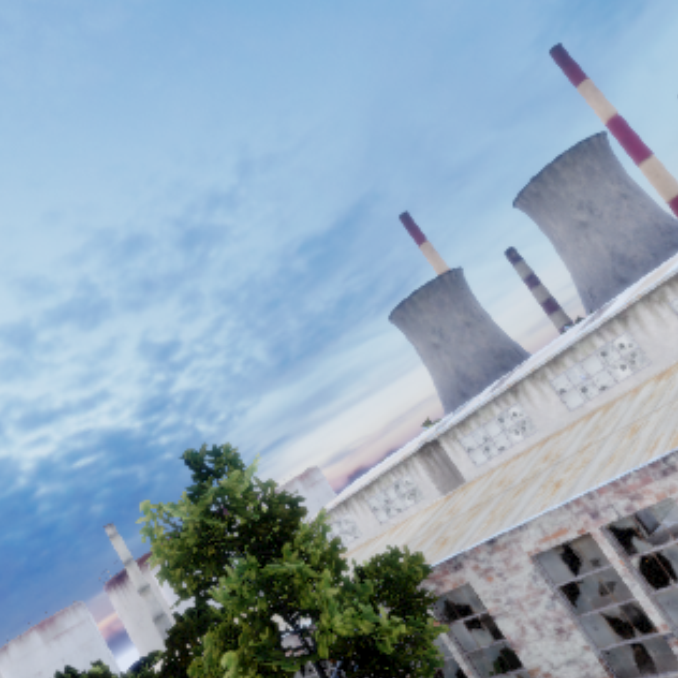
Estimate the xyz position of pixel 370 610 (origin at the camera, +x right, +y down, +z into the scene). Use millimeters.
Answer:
(612, 5319, 13240)

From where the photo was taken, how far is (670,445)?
12320 millimetres

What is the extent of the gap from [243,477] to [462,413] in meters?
32.6

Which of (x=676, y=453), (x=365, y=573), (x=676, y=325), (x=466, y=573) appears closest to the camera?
(x=676, y=453)

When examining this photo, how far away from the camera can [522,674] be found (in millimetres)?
17618

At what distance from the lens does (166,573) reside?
13176 millimetres

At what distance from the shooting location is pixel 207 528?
46.7 feet

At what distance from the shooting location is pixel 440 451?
4853cm

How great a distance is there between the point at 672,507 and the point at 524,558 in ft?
54.5

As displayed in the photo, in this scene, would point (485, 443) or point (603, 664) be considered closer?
point (603, 664)

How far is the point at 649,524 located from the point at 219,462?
19746 millimetres

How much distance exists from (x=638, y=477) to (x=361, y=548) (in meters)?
16.2

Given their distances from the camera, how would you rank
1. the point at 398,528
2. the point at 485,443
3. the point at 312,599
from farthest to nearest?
the point at 485,443, the point at 398,528, the point at 312,599

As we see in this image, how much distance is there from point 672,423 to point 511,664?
829 centimetres

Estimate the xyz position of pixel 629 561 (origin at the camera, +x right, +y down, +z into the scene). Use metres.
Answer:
(5.77, 4.44, 13.46)

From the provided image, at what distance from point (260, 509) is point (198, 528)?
129 centimetres

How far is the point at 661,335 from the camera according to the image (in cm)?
3376

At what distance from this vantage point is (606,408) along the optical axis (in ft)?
61.0

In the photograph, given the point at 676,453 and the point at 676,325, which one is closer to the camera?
the point at 676,453

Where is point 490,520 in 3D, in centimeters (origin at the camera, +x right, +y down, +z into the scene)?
(370, 448, 1665)

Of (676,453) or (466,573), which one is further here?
(466,573)

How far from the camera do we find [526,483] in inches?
683

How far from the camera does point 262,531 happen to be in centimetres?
1356
